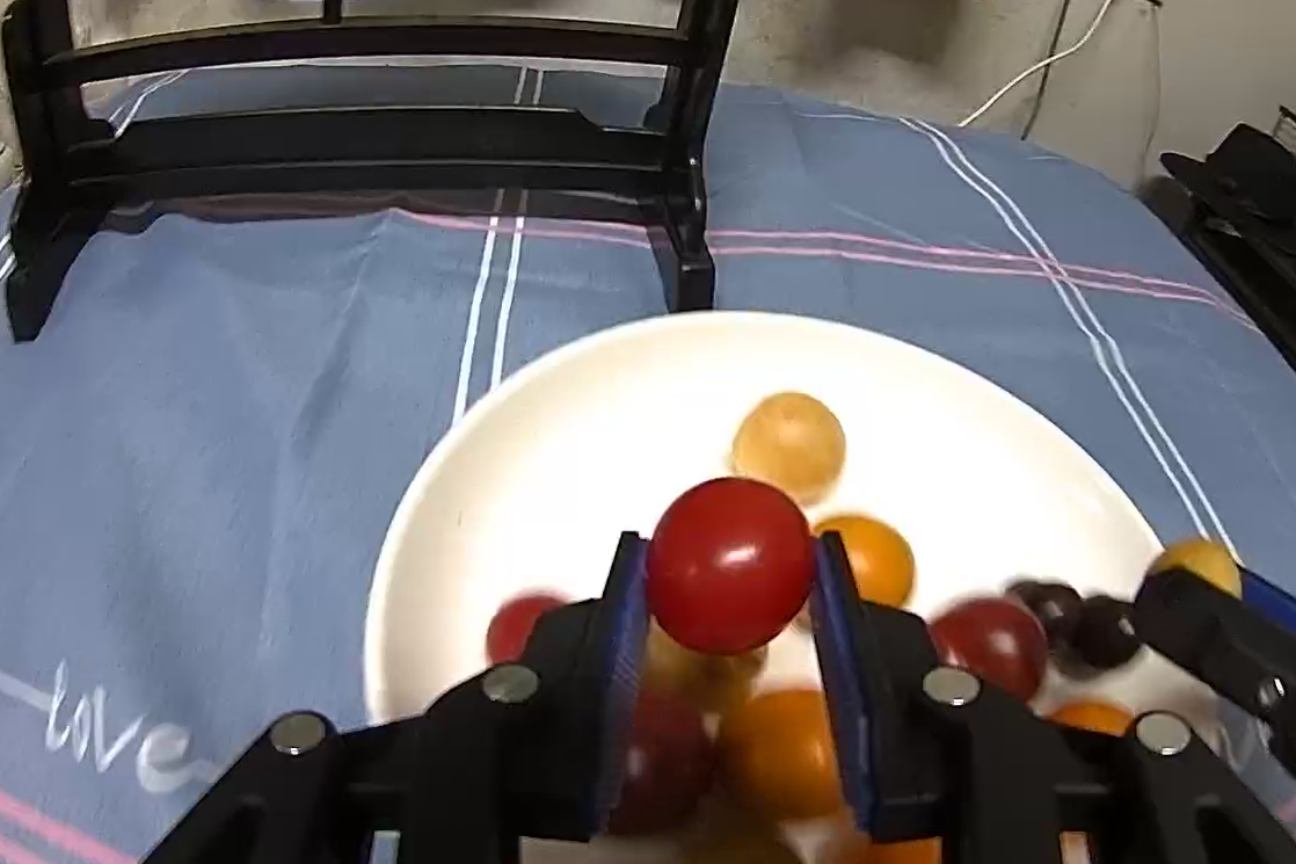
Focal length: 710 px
the red cherry tomato located at [729, 551] how wide
27 mm

The black stand located at [388, 143] or the white plate located at [588, 441]: which one is farther away from the camera?
the black stand

